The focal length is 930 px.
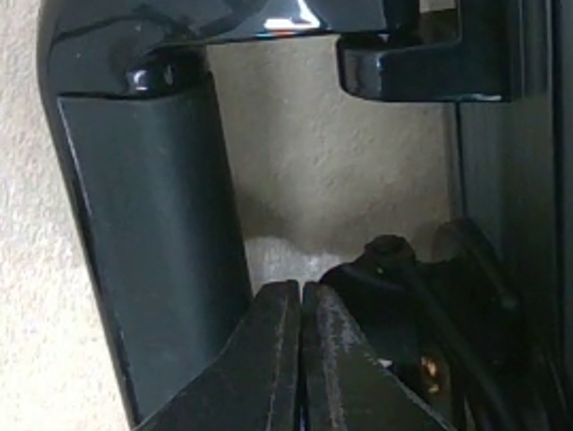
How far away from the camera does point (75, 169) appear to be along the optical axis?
13.7 cm

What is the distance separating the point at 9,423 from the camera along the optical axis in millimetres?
174

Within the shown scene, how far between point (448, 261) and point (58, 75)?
63mm

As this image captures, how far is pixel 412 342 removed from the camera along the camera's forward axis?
5.33 inches

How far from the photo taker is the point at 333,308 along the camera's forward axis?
130 mm

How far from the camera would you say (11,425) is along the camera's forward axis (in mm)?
174

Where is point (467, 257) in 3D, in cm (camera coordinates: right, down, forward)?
(2.6, 0.6, 13.4)

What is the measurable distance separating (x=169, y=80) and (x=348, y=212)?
4.7 centimetres

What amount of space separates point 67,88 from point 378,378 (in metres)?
0.062

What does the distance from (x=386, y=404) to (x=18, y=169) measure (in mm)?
85

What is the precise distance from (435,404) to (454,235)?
2.5 cm

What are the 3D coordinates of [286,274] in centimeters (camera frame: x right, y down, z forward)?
(0.0, 1.0, 16.6)

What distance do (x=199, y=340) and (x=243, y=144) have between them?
3.3 centimetres

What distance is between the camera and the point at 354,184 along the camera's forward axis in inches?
6.31

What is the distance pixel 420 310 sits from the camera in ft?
0.438

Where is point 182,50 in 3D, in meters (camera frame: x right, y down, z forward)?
(-0.014, -0.022, 0.126)

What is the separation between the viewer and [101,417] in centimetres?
17.6

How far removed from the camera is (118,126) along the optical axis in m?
0.131
